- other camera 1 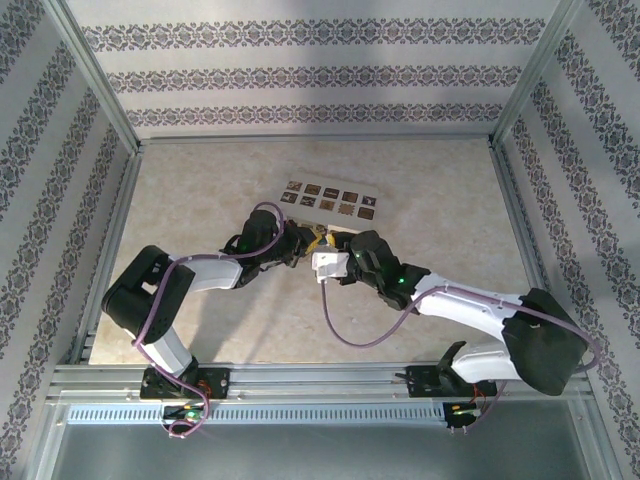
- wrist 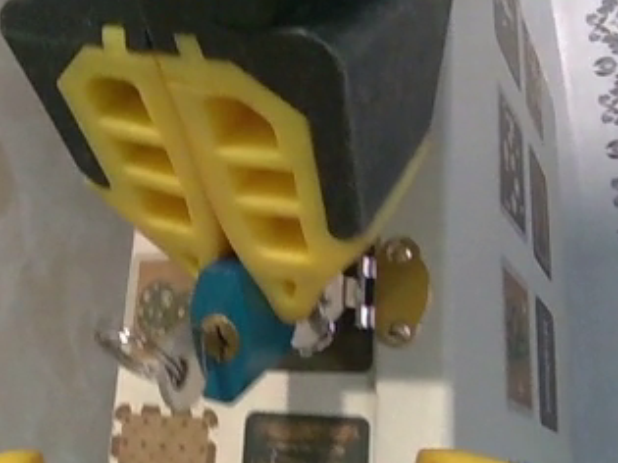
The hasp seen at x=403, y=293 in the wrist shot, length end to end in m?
~0.020 m.

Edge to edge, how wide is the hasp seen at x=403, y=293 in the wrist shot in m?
~0.010 m.

